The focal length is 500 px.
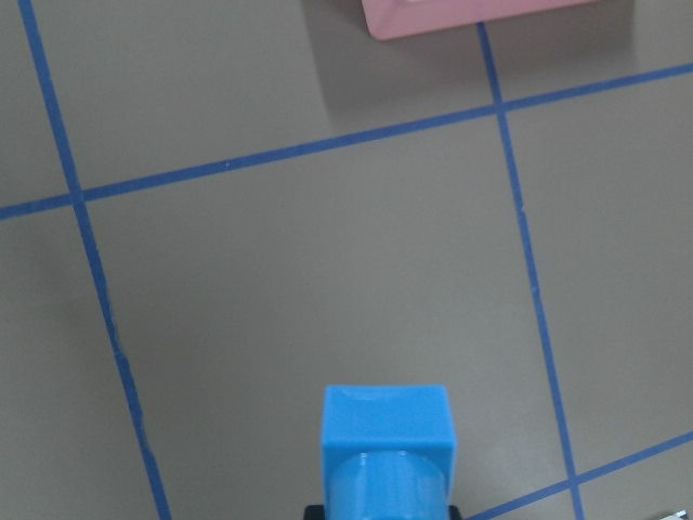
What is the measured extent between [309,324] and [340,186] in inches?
5.20

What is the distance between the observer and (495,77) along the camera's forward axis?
50.0 centimetres

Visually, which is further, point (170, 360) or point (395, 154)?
point (395, 154)

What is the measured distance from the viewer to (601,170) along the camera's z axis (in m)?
0.53

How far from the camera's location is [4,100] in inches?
16.20

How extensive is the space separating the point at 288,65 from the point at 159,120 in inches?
4.91

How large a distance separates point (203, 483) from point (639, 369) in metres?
0.47

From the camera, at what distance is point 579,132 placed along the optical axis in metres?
0.52

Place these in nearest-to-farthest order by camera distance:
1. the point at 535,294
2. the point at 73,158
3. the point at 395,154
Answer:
the point at 73,158
the point at 395,154
the point at 535,294

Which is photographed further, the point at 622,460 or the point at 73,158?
the point at 622,460

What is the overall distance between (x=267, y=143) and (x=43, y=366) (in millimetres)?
271

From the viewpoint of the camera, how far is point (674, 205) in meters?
0.55

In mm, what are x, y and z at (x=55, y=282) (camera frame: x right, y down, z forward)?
(-246, 16, 425)

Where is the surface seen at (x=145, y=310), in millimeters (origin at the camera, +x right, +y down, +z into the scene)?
(-176, 41, 440)

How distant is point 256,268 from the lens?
459mm

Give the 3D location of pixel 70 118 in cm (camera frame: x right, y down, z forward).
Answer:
(-23.2, -12.1, 42.2)

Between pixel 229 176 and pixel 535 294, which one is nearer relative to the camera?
pixel 229 176

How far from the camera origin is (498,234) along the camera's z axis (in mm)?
507

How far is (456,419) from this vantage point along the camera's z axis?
0.51m

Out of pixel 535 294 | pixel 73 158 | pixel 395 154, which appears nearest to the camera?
pixel 73 158

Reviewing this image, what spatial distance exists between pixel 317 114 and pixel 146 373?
278mm

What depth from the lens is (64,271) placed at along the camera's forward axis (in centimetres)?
42.6

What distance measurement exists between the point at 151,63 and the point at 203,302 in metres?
0.21
